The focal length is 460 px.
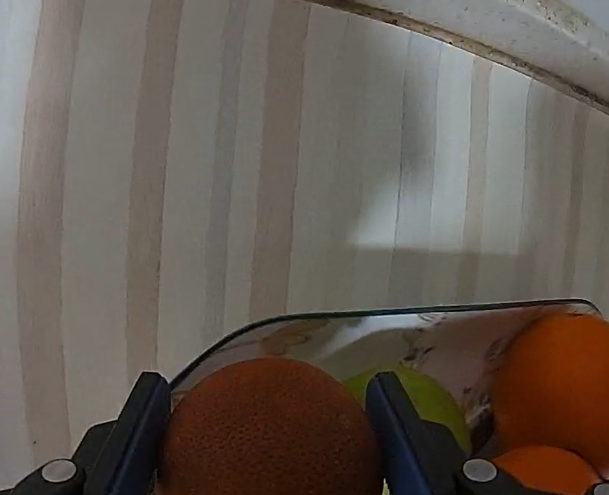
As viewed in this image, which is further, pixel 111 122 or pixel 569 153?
pixel 569 153

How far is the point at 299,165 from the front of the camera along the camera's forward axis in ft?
0.545

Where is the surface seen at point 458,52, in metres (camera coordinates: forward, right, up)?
(0.188, 0.071, 0.088)

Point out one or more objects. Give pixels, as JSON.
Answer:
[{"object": "glass fruit plate", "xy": [382, 314]}]

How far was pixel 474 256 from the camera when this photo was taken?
0.205 metres

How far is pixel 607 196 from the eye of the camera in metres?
0.249

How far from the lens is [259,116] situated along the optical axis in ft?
0.518

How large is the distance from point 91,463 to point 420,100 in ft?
0.574

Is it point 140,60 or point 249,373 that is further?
point 140,60

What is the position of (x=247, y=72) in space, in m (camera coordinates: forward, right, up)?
(0.154, -0.019, 0.062)

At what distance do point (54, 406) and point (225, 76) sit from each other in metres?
0.133

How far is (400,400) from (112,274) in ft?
0.330

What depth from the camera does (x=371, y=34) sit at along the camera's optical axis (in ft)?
0.559

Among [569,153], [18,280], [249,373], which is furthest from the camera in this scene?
[569,153]

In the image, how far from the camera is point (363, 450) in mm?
92

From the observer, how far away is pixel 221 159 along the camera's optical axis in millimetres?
155

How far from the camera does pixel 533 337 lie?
186 millimetres

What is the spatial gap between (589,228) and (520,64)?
0.352 feet
